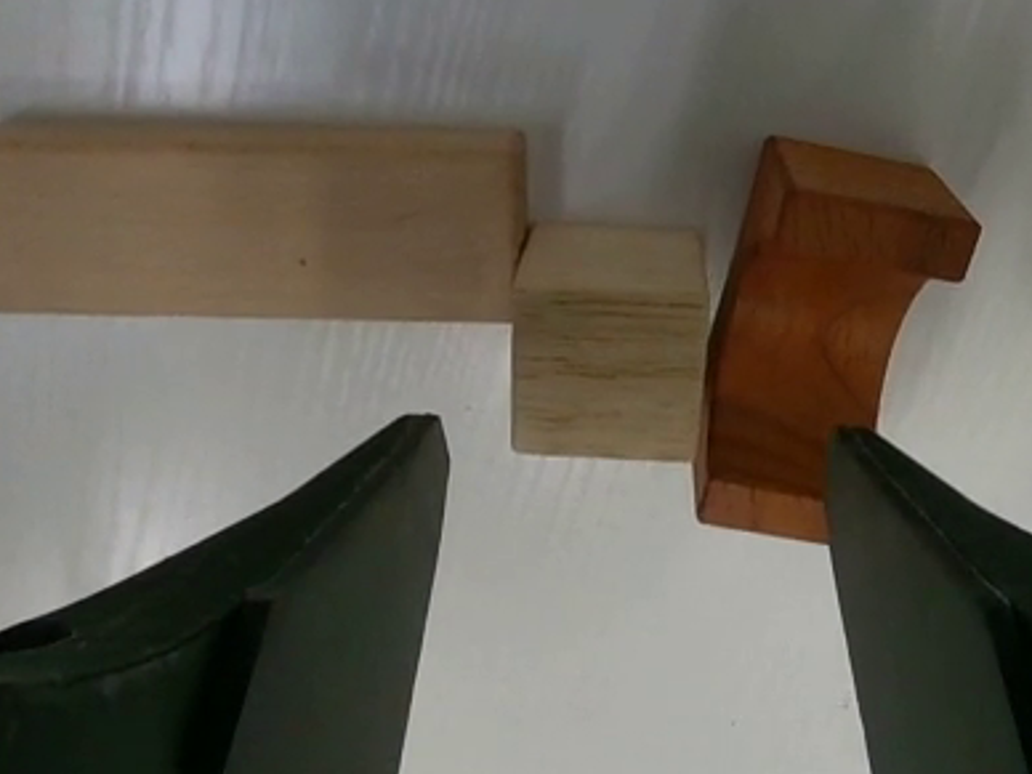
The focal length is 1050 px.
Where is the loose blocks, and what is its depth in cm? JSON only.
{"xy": [610, 339], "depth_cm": 15.9}
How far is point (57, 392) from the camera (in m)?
0.195
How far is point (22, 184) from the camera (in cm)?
16.4
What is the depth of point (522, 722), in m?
0.228
